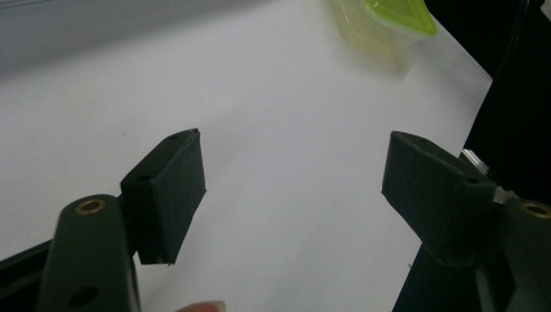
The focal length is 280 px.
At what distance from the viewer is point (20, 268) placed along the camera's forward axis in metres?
0.06

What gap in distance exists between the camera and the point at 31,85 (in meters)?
0.15

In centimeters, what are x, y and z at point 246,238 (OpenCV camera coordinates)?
(-1.7, 5.0, 17.0)

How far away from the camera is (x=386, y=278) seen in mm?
202

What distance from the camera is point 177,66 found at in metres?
0.20

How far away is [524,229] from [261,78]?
0.20 meters

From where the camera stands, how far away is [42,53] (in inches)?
6.33

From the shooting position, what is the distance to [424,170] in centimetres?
8.9

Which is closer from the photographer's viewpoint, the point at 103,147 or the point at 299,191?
the point at 103,147

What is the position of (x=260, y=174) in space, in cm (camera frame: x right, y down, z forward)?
(-0.9, 1.3, 19.3)

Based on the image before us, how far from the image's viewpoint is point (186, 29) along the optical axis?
216 mm

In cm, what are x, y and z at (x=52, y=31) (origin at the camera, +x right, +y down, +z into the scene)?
(-13.4, -7.5, 16.8)

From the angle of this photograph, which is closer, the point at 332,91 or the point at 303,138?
the point at 303,138

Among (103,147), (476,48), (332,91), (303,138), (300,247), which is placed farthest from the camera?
(476,48)

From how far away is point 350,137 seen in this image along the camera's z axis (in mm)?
249

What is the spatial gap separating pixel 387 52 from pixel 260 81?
0.657ft

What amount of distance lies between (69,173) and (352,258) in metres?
0.18

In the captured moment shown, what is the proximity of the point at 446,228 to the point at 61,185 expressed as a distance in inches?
6.53

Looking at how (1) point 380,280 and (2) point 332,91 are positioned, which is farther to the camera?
(2) point 332,91

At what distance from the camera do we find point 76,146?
0.489 feet

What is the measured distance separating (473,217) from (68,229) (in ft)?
0.33

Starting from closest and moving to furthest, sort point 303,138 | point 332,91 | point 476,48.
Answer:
point 303,138 < point 332,91 < point 476,48

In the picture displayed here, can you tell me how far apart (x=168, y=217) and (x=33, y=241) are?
0.10m
